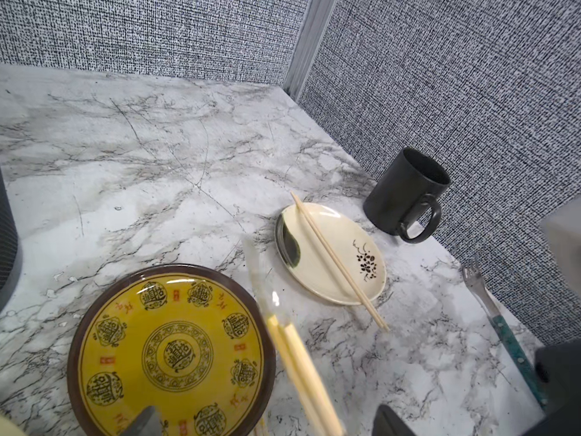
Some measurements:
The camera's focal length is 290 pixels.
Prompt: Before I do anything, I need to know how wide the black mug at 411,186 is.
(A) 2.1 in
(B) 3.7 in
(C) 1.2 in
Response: B

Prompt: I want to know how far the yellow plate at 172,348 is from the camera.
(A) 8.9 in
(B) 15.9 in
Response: A

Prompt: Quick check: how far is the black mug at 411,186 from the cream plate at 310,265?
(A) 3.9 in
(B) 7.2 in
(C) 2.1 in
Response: B

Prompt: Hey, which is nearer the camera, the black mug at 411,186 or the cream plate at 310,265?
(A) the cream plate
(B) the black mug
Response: A

